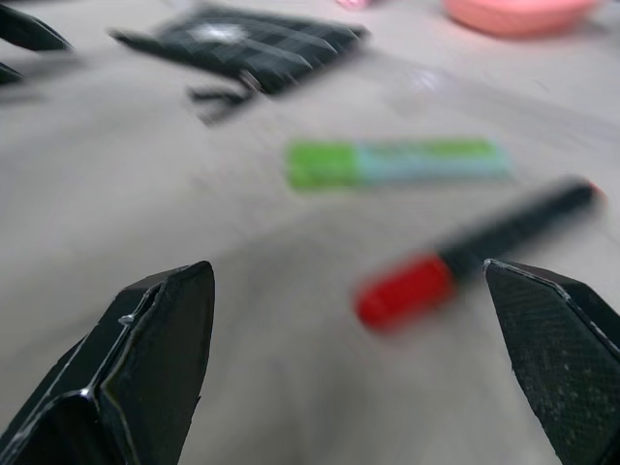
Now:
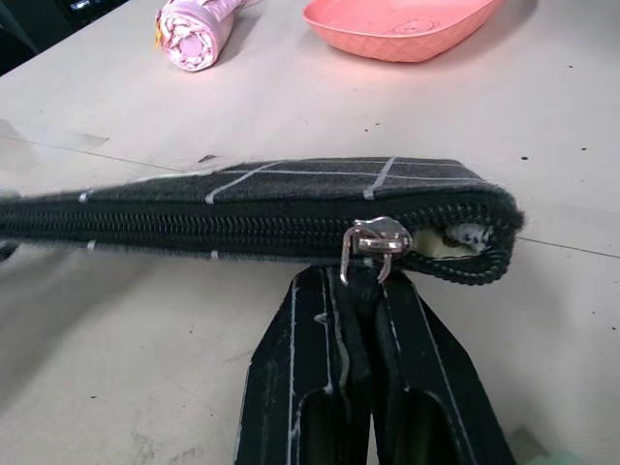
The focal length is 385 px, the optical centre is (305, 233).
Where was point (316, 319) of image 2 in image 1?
on the gripper
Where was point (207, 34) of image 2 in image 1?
out of view
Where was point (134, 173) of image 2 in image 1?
hidden
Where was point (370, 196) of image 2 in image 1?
moved
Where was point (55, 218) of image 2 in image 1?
out of view
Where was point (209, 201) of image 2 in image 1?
moved
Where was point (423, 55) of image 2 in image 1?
[510, 30]
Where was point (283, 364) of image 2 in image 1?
on the gripper
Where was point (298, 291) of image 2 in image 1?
on the gripper
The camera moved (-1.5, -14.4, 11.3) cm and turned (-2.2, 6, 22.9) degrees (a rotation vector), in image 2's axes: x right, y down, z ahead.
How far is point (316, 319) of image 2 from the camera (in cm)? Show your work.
Match in image 1: it moves with the camera, so can't triangulate
Depth ≈ 6.7 cm
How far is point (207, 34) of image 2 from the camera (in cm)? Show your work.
Match in image 1: out of view, so can't triangulate
Depth ≈ 33.2 cm
